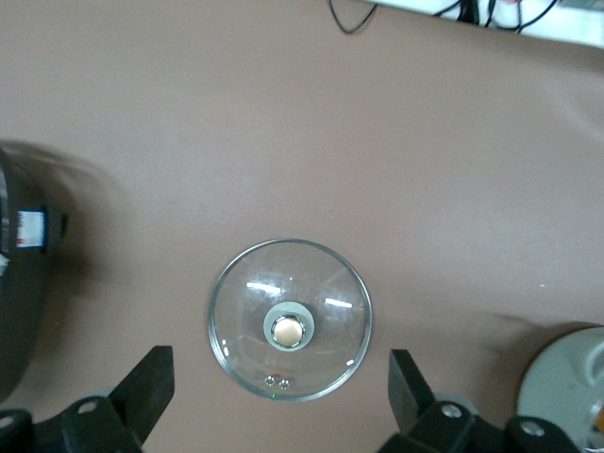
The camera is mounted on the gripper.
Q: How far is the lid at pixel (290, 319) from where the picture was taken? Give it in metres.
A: 0.496 metres
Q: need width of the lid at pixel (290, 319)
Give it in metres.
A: 0.237 metres
